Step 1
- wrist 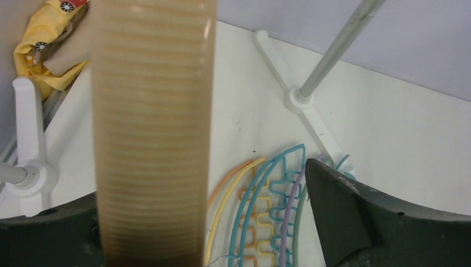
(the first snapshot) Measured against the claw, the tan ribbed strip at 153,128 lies left.
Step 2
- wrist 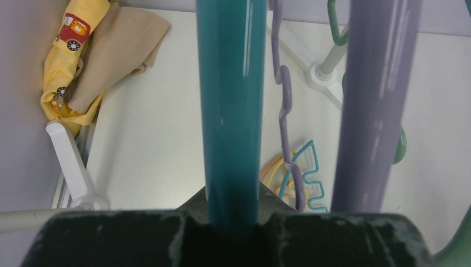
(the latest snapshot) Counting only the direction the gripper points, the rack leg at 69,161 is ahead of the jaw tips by 6.3 inches.
